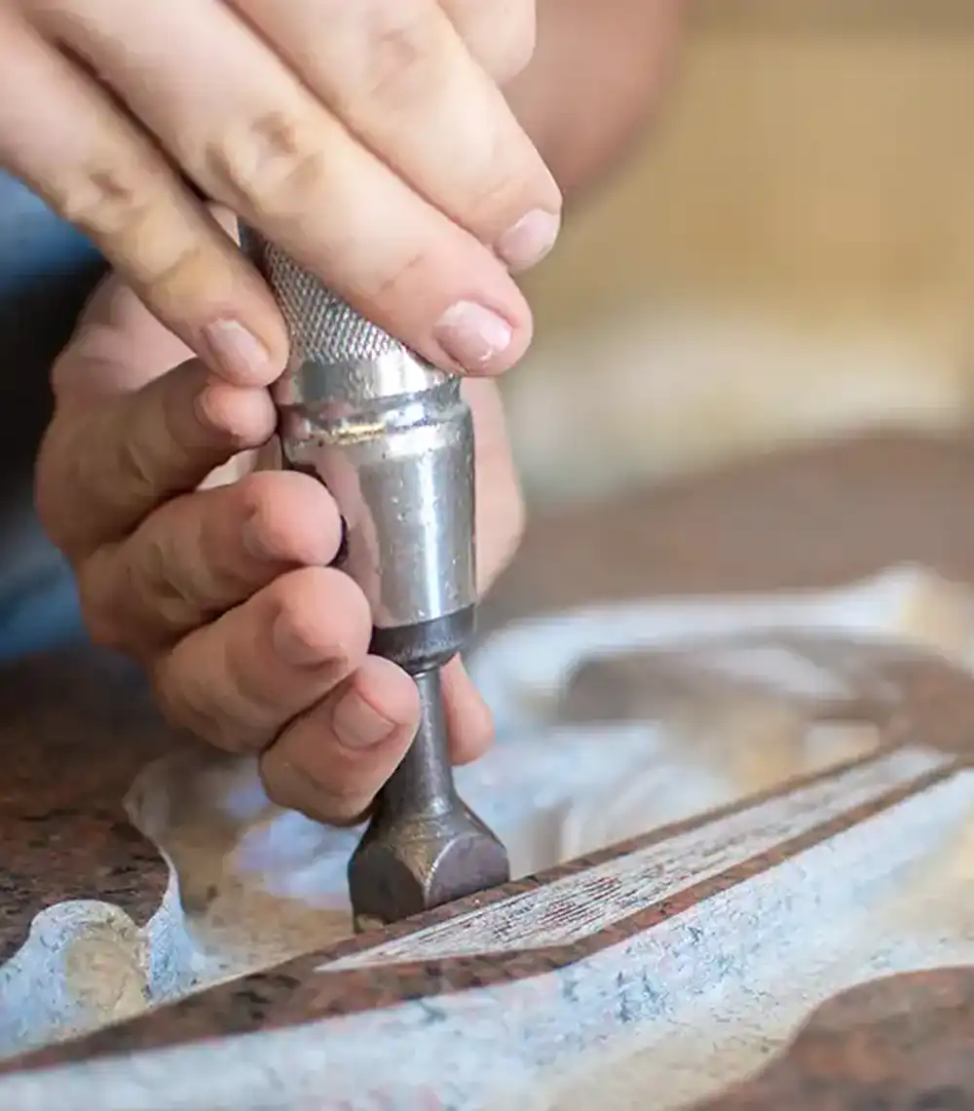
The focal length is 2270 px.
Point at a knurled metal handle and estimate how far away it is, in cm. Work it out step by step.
Location: (317, 310)
Opposite edges: (242, 241), (374, 359)
Size in pixels = sqrt((374 - 242)^2 + (359 - 241)^2) = 177 px
Actual size: about 2.8 cm
Depth = focal length * actual size / size in pixels = 2270 * 2.8 / 177 = 35.9 cm
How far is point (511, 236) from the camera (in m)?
0.368
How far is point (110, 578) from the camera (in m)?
0.453
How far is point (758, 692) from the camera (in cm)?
49.8
